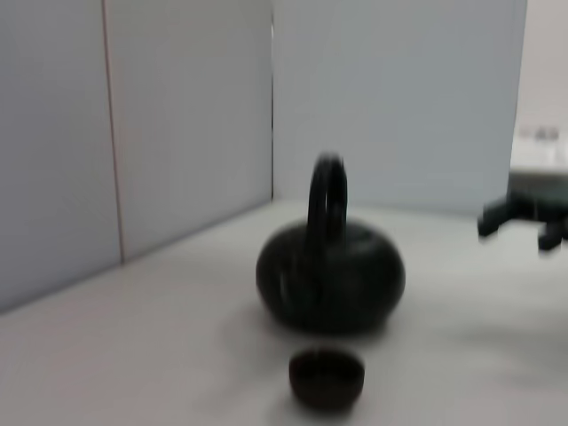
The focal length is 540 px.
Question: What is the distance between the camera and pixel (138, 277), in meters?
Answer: roughly 0.607 meters

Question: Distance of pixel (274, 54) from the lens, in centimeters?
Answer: roughly 92.8 centimeters

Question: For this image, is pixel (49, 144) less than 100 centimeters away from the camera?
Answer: yes

